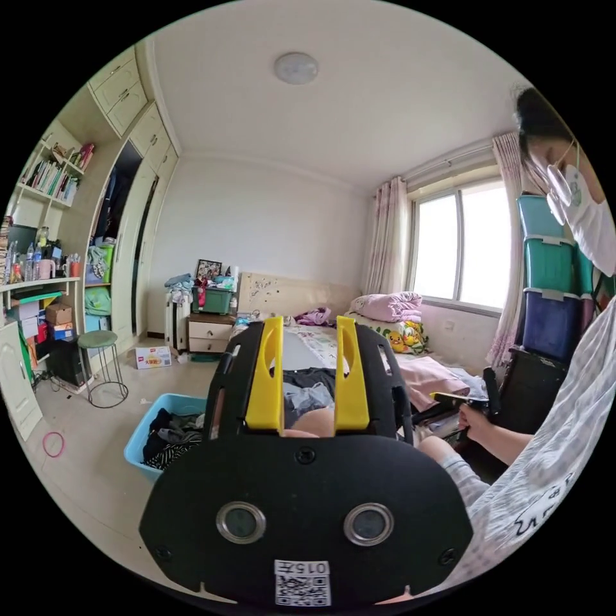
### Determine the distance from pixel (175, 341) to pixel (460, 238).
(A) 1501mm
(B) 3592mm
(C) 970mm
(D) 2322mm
B

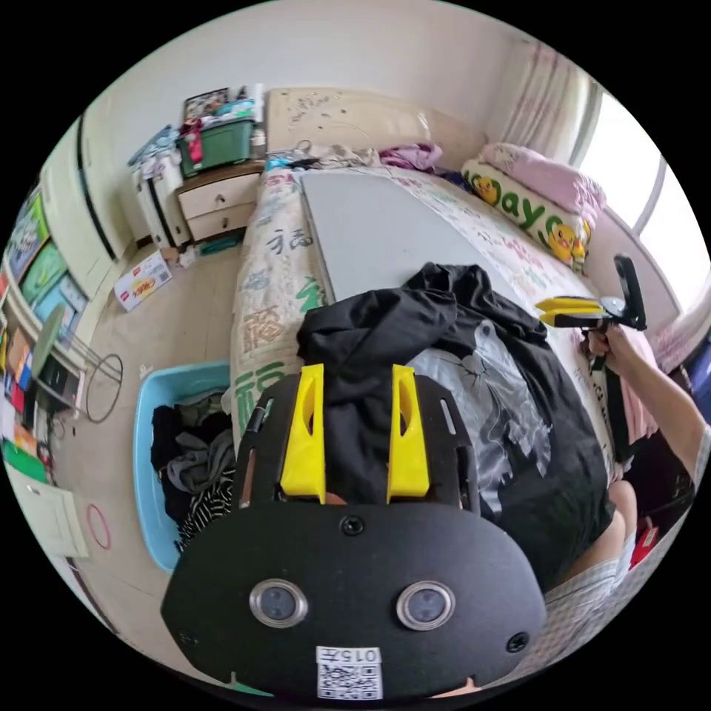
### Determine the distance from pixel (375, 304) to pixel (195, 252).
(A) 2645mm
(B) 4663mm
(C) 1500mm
C

